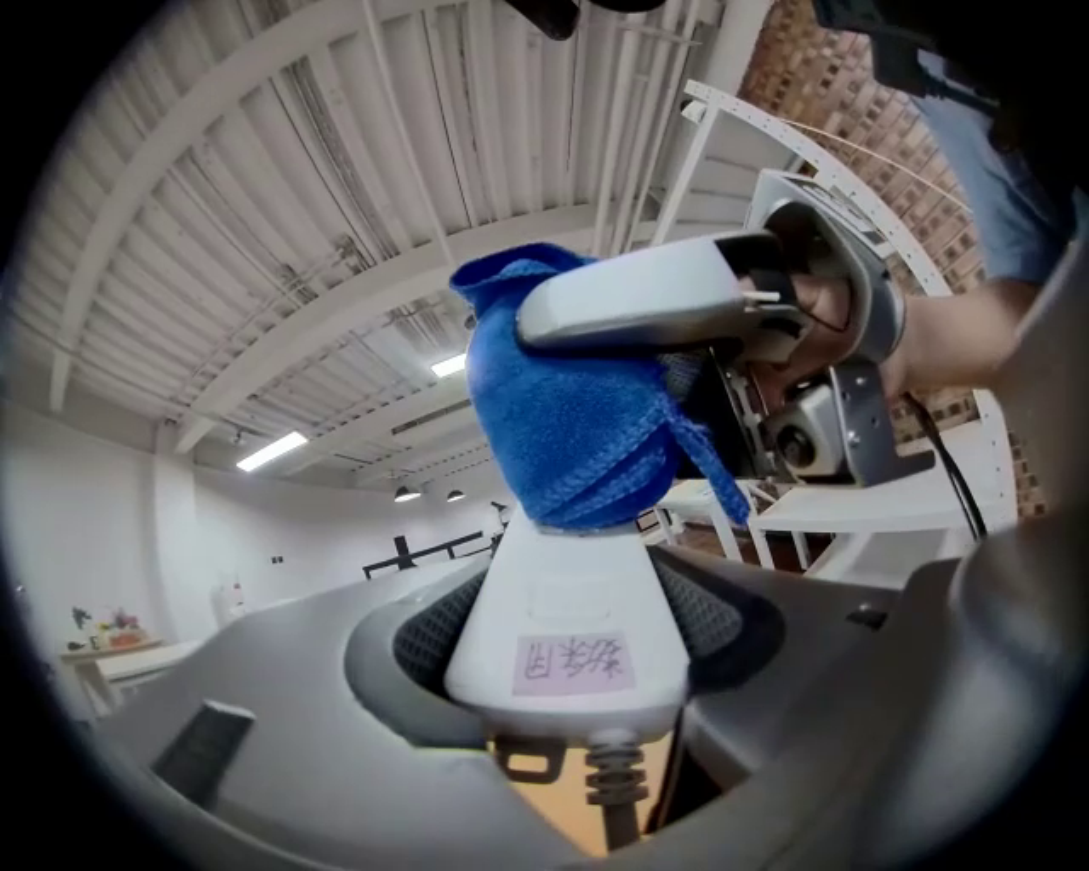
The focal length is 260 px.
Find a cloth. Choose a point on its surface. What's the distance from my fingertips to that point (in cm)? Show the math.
Where the fingertips would meet: pixel (576, 549), depth ~ 11.0 cm
Cloth: pixel (587, 436), depth ~ 9.7 cm
Forward = object depth - fingertip depth = 9.7 - 11.0 = -1.3 cm
Right of the fingertips ~ 0.3 cm
Down from the fingertips ~ -5.2 cm
Distance = sqrt(forward**2 + right**2 + down**2) = sqrt((-1.3)**2 + 0.3**2 + (-5.2)**2) = 5.4 cm
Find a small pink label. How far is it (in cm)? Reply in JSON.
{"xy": [550, 664], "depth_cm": 3.9}
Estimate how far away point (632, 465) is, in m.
0.096
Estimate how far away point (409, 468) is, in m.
4.413
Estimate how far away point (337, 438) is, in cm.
292.2
